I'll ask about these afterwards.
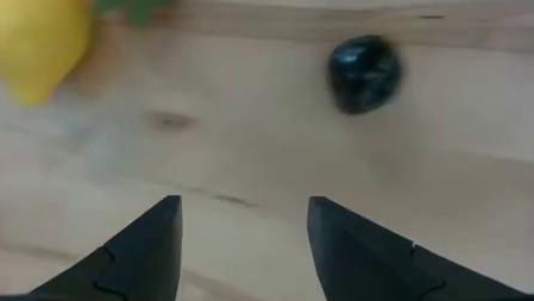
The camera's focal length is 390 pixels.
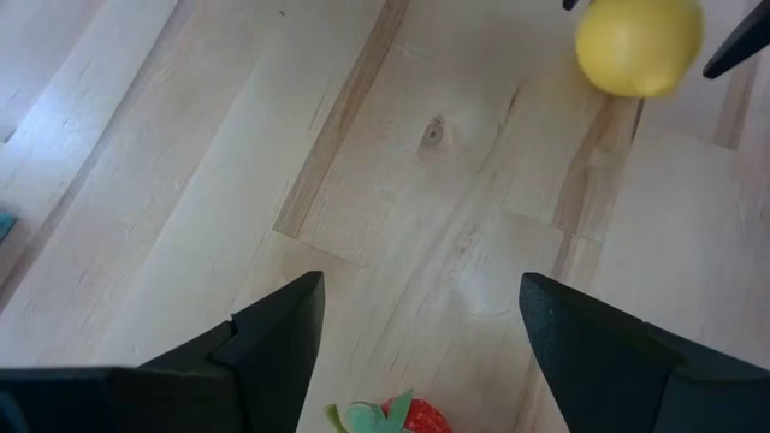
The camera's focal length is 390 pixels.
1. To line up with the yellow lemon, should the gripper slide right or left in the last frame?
right
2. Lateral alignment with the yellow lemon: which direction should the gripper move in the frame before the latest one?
left
